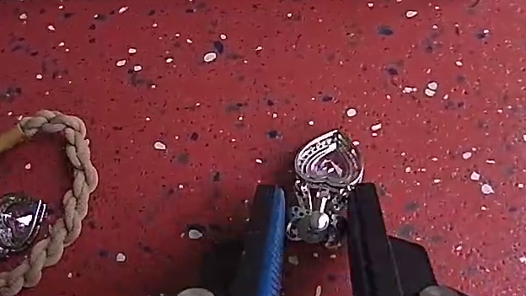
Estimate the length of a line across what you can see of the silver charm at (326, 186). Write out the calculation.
Actual size ≈ 3.1 cm
Edge pixels: (320, 243), (332, 130)
Size in pixels = sqrt((332 - 320)^2 + (243 - 130)^2) = 114 px
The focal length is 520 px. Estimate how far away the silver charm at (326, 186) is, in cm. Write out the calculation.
Distance = focal length * actual size / size in pixels = 520 * 3.1 / 114 = 14.1 cm
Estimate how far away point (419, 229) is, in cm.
13.4
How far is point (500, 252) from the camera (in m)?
0.128
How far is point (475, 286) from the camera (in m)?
0.124
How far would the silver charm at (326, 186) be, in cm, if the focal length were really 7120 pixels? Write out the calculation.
Distance = focal length * actual size / size in pixels = 7120 * 3.1 / 114 = 193.6 cm
